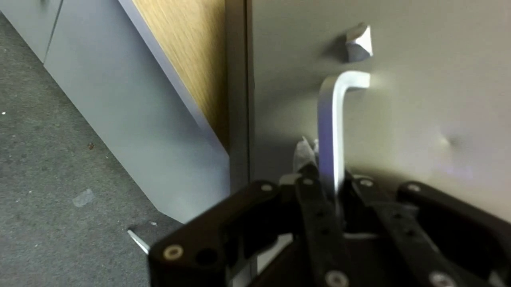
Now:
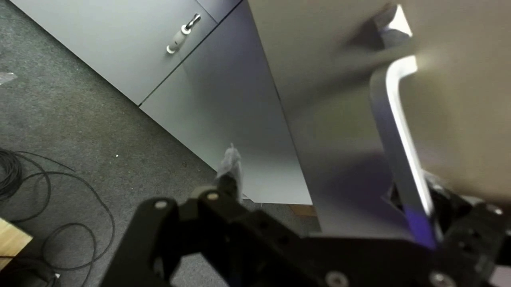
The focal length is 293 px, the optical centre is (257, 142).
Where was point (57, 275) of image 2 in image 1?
out of view
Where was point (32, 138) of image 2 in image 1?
out of view
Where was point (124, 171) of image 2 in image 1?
[8, 133]
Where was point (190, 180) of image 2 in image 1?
[92, 166]
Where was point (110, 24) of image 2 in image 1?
out of view
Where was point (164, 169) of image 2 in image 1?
[62, 144]
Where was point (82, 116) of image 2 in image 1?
out of view
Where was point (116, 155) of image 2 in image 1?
[3, 113]
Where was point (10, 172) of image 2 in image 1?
out of view
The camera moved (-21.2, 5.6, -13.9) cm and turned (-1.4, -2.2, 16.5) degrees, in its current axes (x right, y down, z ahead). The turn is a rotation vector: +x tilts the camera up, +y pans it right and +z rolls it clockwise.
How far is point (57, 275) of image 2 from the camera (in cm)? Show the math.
In image 1: out of view, so can't triangulate
Depth ≈ 89.0 cm
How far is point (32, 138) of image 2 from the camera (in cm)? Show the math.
In image 1: out of view, so can't triangulate
Depth ≈ 90.2 cm
